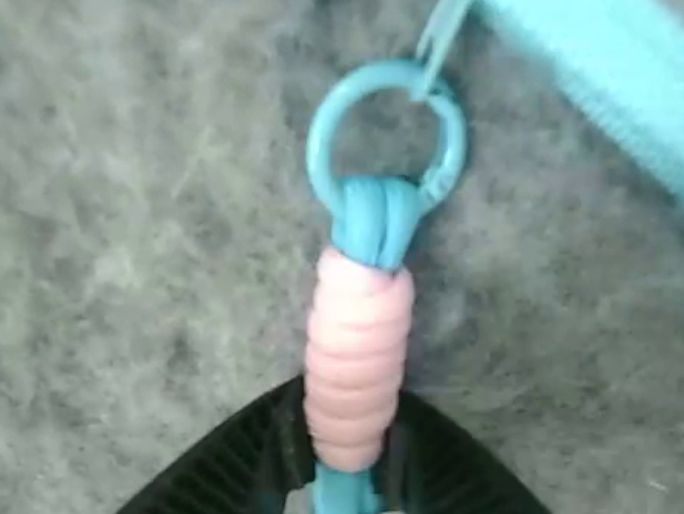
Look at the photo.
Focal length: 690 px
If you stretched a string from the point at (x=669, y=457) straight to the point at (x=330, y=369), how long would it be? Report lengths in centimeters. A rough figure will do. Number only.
7
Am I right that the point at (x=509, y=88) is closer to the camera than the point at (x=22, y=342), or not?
Yep
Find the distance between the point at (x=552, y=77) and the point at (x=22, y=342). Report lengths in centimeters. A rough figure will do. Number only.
10
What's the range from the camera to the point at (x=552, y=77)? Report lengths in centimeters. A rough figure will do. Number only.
10
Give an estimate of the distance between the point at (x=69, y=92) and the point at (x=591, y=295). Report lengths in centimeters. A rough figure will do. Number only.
8
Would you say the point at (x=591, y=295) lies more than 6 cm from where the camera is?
Yep
